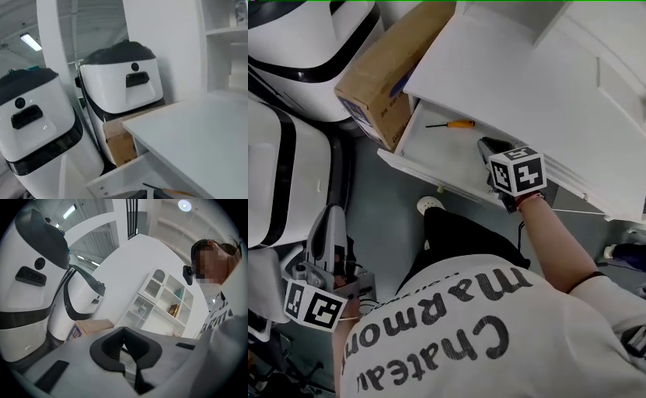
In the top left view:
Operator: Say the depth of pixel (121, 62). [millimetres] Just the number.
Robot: 691
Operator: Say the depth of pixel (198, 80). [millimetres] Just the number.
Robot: 666
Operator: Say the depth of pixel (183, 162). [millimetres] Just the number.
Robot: 135
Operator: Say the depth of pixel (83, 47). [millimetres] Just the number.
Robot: 4706
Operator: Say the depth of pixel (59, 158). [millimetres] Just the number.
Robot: 598
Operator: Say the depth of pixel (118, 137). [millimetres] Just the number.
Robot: 432
